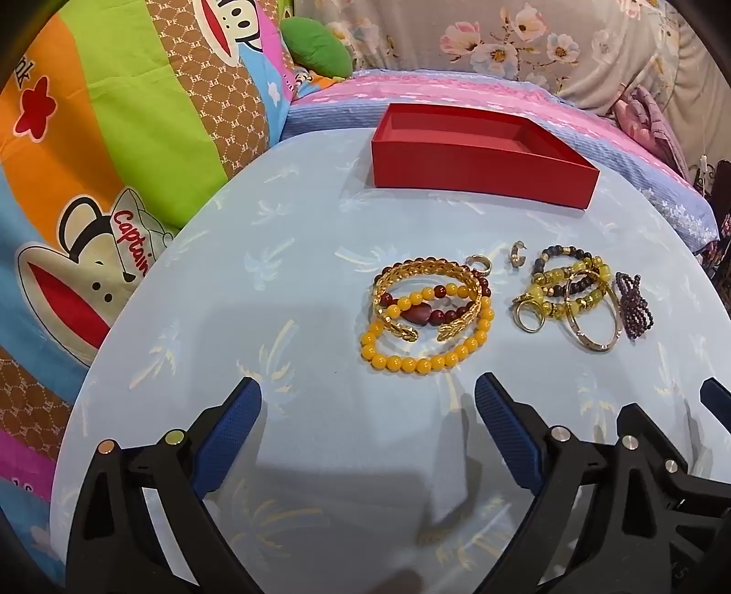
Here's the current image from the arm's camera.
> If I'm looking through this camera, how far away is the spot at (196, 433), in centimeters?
6.9 centimeters
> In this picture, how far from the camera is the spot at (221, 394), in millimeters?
131 millimeters
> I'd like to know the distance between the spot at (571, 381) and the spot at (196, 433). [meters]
0.175 meters
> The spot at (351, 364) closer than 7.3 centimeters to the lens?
no
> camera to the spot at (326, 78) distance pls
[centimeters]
72.4 centimeters
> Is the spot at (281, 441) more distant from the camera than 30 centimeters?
no
